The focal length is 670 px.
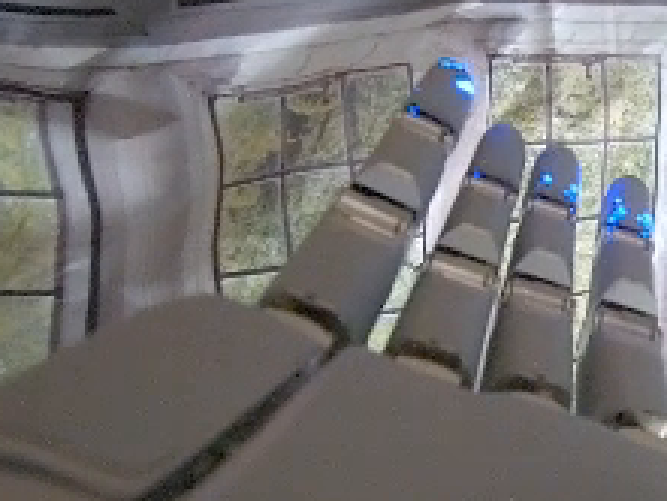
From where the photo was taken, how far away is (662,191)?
58.1 centimetres

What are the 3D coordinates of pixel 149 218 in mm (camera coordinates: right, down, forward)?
(-132, -24, 627)

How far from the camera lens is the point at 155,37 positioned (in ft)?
2.019

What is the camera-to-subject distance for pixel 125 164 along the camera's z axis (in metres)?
0.624

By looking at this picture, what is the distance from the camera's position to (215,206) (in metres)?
0.611

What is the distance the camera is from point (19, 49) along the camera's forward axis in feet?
2.076

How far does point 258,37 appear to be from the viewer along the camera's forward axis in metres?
0.599

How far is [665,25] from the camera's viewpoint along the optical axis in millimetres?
546

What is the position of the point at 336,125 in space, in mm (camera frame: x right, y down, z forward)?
(6, -94, 580)

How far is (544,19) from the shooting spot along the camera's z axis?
549mm

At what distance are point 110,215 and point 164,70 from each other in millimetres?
114

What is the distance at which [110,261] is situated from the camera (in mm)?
628

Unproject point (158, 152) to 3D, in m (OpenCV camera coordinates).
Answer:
(-0.126, -0.073, 0.627)
